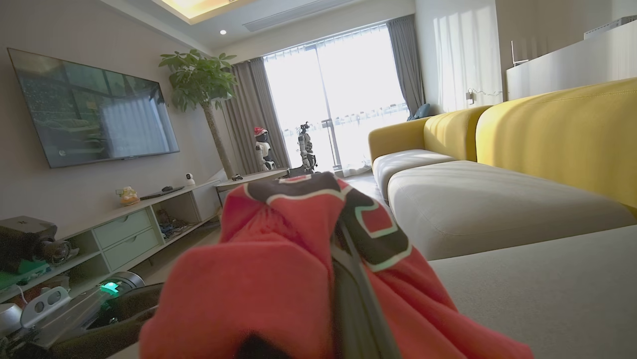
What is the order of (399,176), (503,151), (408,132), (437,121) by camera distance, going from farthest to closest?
(408,132), (437,121), (399,176), (503,151)

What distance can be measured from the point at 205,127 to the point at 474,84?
3.060 meters

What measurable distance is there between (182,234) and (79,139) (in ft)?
3.233

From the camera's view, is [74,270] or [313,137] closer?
[74,270]

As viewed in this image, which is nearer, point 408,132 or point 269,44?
point 408,132

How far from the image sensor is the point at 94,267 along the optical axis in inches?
56.41

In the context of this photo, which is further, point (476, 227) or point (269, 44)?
point (269, 44)

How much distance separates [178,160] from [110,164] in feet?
2.454

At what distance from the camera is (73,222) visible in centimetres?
158.0

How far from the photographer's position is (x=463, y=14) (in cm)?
219.4

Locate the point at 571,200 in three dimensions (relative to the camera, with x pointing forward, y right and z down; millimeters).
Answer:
(712, 760, 64)

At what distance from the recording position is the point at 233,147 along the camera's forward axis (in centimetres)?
386.0

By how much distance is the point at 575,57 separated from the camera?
1112mm

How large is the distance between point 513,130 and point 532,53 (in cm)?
89.6

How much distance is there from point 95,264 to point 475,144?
250.8 cm

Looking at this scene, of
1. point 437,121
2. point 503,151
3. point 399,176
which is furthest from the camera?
point 437,121

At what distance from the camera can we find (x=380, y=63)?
12.524 feet

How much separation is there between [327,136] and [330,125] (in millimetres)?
192

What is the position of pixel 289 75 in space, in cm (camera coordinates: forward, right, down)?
(405.8, -45.4, -170.1)

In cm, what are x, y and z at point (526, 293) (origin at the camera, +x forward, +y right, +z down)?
(39.5, 34.4, 18.9)

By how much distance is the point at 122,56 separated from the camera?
7.240 feet

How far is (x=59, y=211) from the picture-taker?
151.2cm

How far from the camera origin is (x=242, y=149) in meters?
3.962
